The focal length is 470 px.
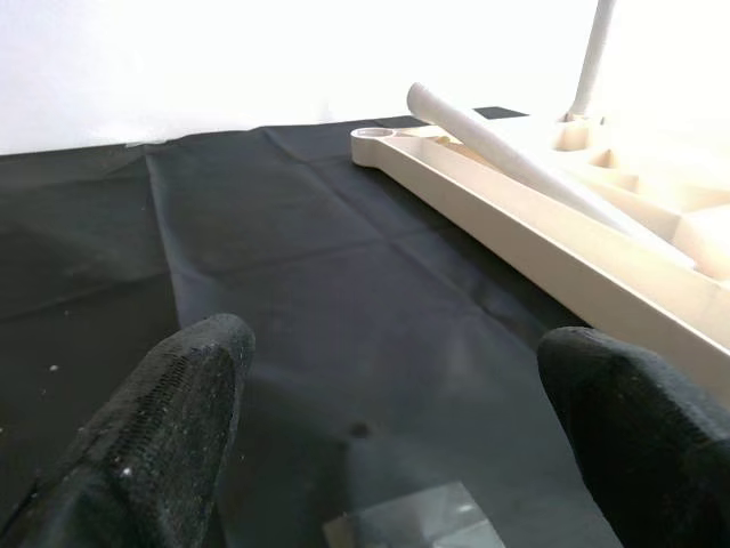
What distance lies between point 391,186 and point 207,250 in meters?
0.20

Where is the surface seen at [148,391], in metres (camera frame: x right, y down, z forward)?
(-0.031, 0.017, 0.067)

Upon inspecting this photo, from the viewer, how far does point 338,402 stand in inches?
9.18

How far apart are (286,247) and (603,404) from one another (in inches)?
12.41

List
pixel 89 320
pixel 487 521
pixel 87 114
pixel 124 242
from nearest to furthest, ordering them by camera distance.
pixel 487 521, pixel 89 320, pixel 124 242, pixel 87 114

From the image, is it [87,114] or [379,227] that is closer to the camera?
[379,227]

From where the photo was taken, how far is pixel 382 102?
764 millimetres

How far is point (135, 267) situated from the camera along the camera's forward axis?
0.34m

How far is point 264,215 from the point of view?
42.3cm

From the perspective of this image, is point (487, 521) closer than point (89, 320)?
Yes

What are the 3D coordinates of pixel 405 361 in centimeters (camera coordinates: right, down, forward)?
(2.1, 4.8, 25.7)

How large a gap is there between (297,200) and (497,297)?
227 millimetres

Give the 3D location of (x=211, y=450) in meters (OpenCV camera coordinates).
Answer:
(-0.025, 0.029, 0.076)

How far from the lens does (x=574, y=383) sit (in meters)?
0.09

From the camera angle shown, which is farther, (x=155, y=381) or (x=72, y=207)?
(x=72, y=207)

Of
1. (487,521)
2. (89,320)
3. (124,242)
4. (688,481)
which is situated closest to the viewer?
(688,481)

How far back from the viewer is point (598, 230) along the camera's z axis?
315 millimetres

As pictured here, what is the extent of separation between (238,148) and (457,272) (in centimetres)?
38.2

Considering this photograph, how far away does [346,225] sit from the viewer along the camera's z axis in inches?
15.89

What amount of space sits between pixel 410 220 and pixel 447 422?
225 millimetres

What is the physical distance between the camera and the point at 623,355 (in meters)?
0.07

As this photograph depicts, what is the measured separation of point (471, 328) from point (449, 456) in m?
0.09

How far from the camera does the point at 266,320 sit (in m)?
0.29
